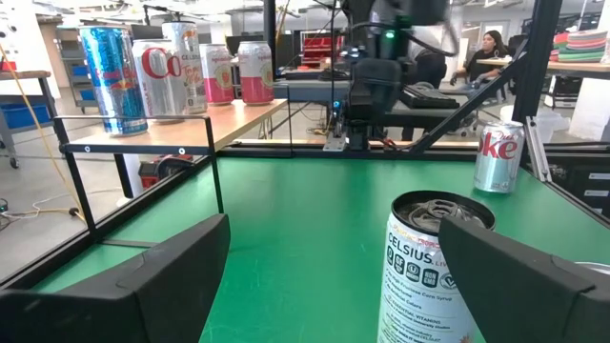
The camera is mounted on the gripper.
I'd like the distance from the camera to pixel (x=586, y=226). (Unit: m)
About 0.434 meters.

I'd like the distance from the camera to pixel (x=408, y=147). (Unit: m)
About 0.736 meters.

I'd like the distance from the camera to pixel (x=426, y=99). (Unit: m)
About 1.018 meters.

